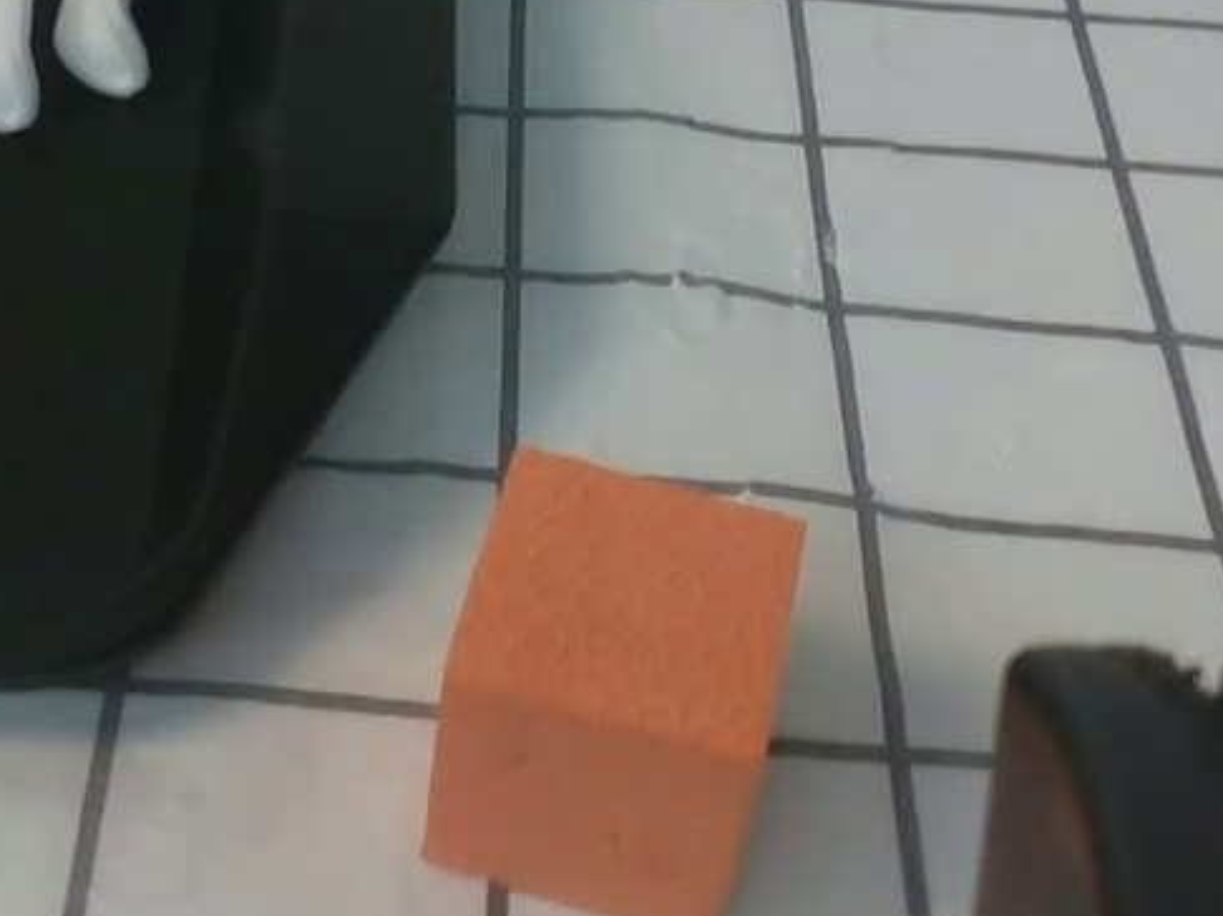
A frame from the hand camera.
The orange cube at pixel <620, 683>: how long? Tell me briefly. 4.8 cm or so.
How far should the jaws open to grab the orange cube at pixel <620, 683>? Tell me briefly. Just about 3.3 cm.
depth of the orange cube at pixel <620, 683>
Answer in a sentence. Its depth is about 23.7 cm.
